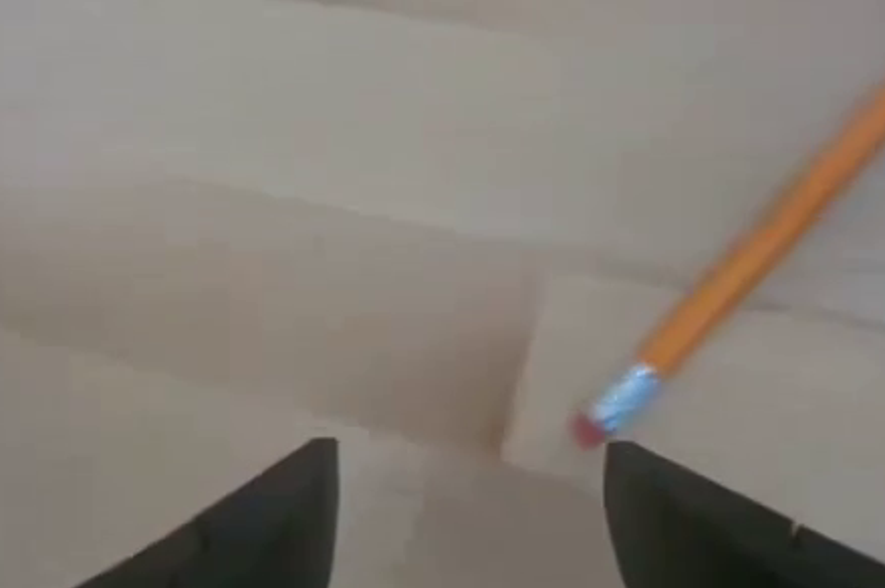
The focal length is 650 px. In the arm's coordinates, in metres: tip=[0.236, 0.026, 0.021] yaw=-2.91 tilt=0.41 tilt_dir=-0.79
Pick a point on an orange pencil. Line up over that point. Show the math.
Orange pencil: pixel (756, 252)
Going straight down, the gripper lands at: (510, 435)
Error right in the image ≈ 0.051 m
Error up in the image ≈ 0.039 m
Image right, in the arm's axes = (cos(yaw), sin(yaw)) = (cos(-2.91), sin(-2.91)) = (-0.973, -0.230)
Image up, in the arm's axes = (-sin(yaw), cos(yaw)) = (0.230, -0.973)
Move = error right * image right + error up * image up = 0.051 * (-0.973, -0.230) + 0.039 * (0.230, -0.973) = (-0.041, -0.050) m
Target = tip + move = (0.236, 0.026) + (-0.041, -0.050) = (0.195, -0.024) m
Length of the move = sqrt((-0.041)^2 + (-0.050)^2) = 0.065 m
Lined up to begin with (within 0.02 m)? 0.065 >= 0.02, so no
